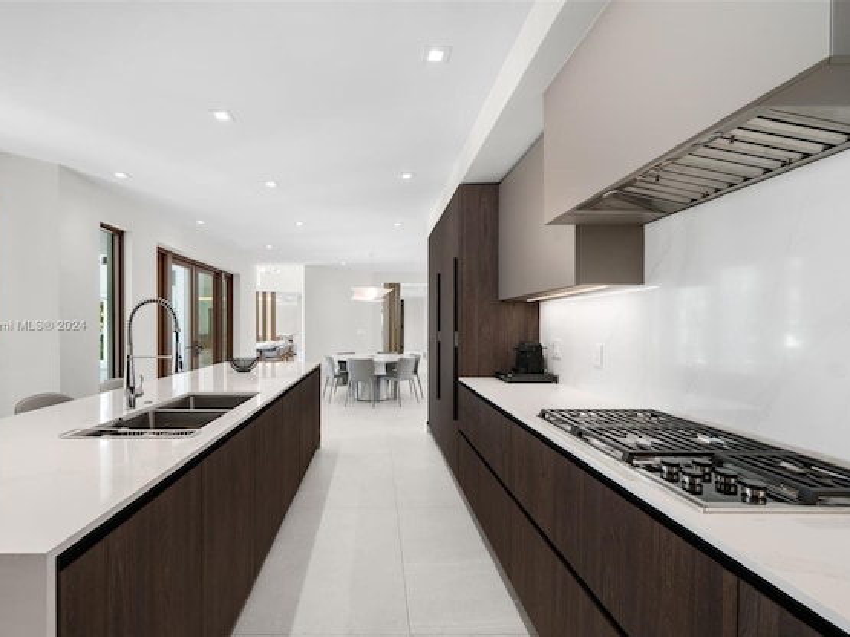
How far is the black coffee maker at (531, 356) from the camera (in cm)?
339.6
